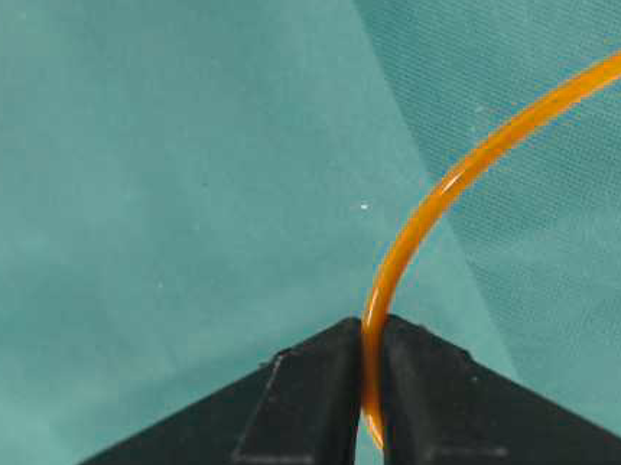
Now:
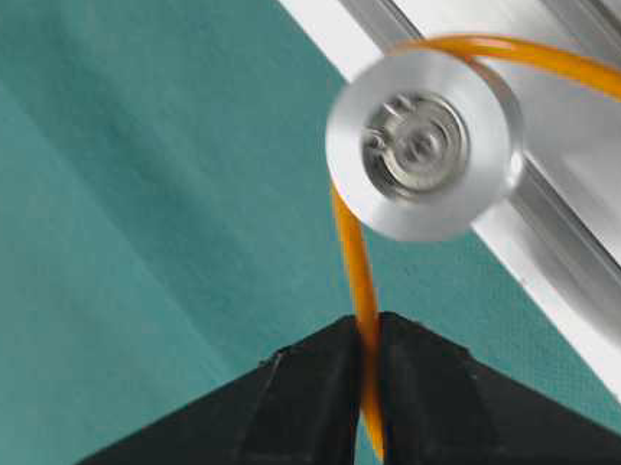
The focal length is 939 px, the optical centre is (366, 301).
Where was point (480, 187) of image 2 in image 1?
out of view
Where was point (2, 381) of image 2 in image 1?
out of view
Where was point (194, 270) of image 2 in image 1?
out of view
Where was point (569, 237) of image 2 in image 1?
out of view
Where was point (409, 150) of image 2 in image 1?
out of view
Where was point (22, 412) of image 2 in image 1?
out of view
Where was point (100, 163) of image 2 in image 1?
out of view
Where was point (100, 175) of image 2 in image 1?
out of view
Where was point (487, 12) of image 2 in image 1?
out of view
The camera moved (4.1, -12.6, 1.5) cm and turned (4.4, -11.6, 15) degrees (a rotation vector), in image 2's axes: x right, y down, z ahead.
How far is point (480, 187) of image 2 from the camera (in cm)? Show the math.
In image 1: out of view, so can't triangulate
Depth ≈ 15.7 cm
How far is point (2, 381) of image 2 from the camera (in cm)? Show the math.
In image 1: out of view, so can't triangulate
Depth ≈ 30.0 cm
